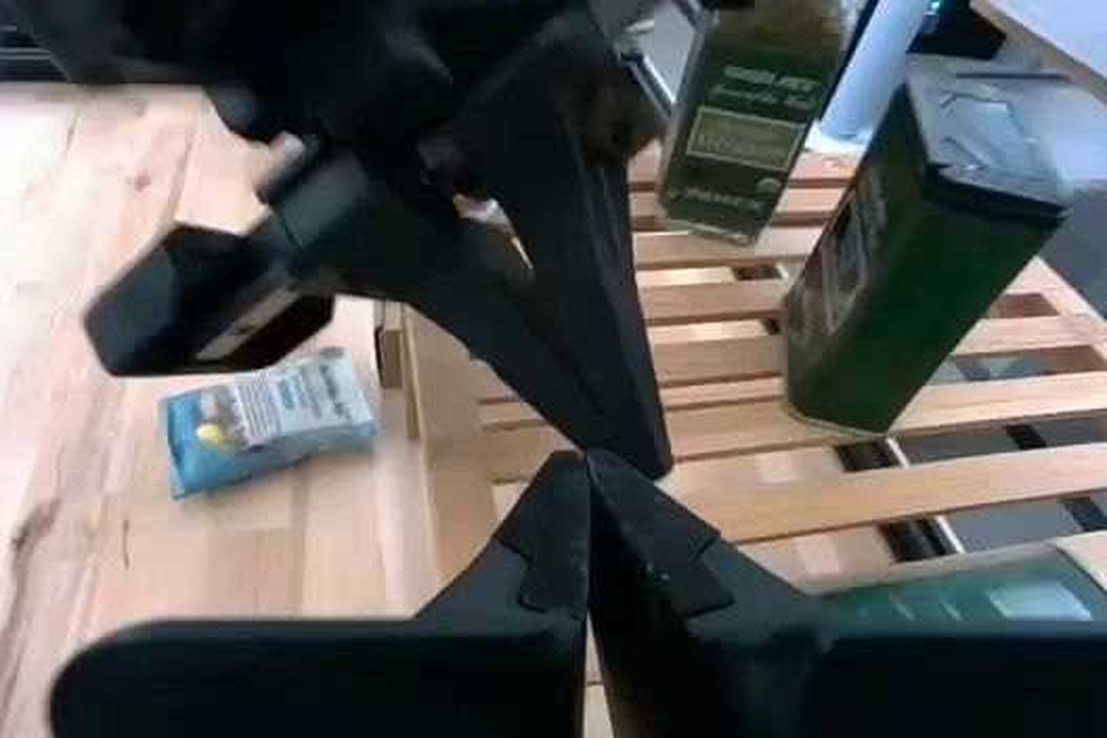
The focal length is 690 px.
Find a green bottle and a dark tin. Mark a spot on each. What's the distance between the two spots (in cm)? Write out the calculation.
Green bottle: at (755, 95), depth ≈ 22.9 cm
Dark tin: at (908, 250), depth ≈ 16.7 cm
Difference across the image ≈ 6.6 cm
Depth difference = 22.9 - 16.7 = 6.2 cm
Distance = √(difference across the image² + depth difference²) = √(6.6² + 6.2²) = 9.1 cm
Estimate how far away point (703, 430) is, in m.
0.204
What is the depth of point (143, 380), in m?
0.406
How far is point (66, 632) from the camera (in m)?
0.308
